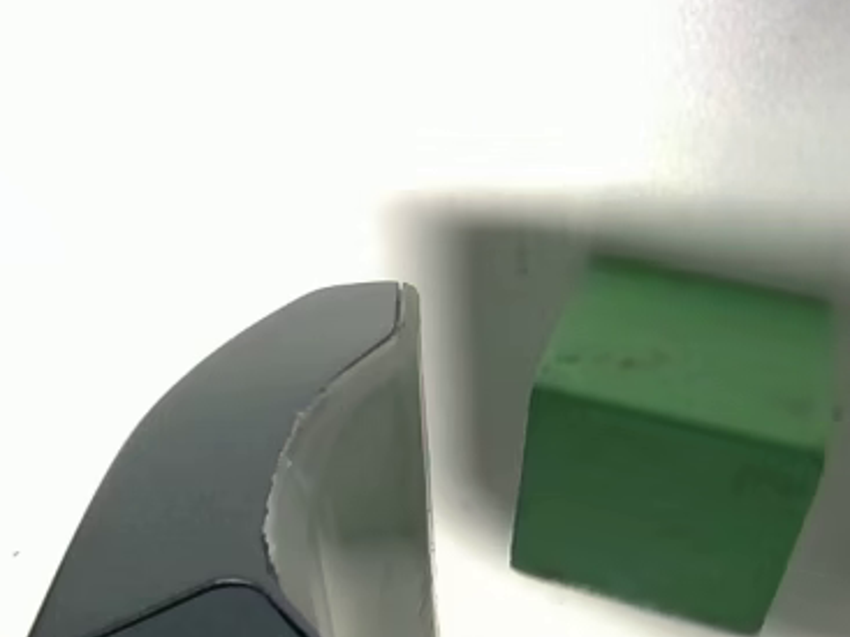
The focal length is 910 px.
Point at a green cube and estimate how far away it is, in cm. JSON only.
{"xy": [682, 399], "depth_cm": 12.6}
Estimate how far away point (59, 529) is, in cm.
26.6
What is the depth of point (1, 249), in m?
0.207
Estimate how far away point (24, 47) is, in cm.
17.3
